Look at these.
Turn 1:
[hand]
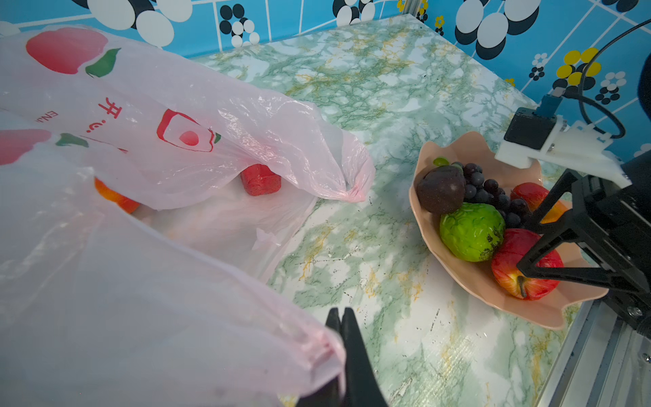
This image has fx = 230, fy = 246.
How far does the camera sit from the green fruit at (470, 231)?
26.1 centimeters

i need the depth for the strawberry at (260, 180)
29.4 centimeters

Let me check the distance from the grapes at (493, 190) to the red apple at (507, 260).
10.7 centimeters

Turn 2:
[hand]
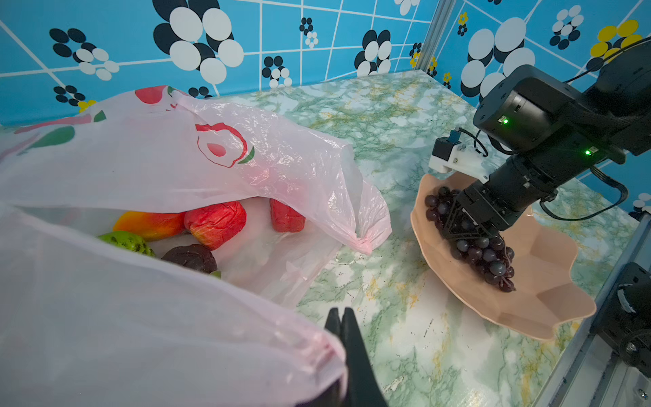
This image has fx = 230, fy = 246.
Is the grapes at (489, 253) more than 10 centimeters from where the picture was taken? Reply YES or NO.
YES

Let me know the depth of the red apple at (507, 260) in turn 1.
25.9 centimeters

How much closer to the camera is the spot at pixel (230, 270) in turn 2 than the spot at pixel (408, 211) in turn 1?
4.7 centimeters

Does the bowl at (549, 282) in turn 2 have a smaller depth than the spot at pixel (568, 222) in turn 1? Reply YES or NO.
NO

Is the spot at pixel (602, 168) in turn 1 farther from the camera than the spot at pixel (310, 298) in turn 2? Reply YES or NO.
NO

